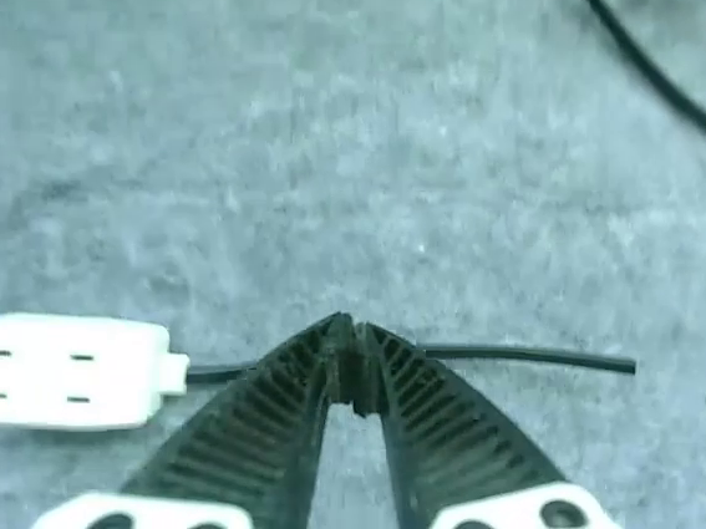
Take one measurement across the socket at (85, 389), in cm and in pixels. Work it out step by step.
True span ≈ 3.3 cm
Opposite edges: (84, 429), (88, 317)
Span in the image = √((88 - 84)² + (429 - 317)²) = 112 px
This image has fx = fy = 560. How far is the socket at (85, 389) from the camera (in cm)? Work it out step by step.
Depth = focal length · true span / span in the image = 560 · 3.3 / 112 = 16.5 cm
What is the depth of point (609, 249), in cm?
18.7
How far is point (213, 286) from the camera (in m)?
0.19
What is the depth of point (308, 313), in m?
0.19
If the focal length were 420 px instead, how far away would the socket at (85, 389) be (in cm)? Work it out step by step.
Depth = focal length · true span / span in the image = 420 · 3.3 / 112 = 12.4 cm
